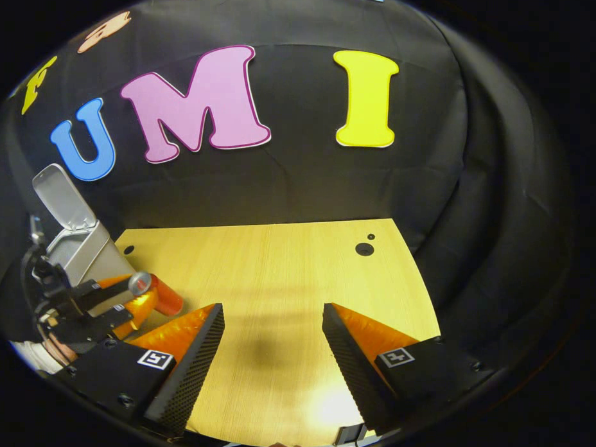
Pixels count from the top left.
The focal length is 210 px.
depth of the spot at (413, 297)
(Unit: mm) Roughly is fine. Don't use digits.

Four hundred thirty-eight millimetres.

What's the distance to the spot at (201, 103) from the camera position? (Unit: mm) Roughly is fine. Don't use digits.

Three hundred fifty-eight millimetres.

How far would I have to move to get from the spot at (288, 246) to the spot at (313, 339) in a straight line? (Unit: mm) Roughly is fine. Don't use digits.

Three hundred twenty millimetres.

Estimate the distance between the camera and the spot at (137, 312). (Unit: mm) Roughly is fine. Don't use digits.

One hundred eighty-four millimetres.

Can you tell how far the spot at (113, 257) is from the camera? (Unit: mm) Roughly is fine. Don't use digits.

Three hundred twenty-five millimetres.

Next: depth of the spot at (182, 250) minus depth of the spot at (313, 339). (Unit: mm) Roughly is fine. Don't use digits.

Two hundred forty-one millimetres.

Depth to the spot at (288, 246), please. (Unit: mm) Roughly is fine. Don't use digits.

Six hundred seventeen millimetres.

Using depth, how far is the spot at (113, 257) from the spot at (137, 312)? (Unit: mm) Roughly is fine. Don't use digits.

Two hundred fifty-nine millimetres.

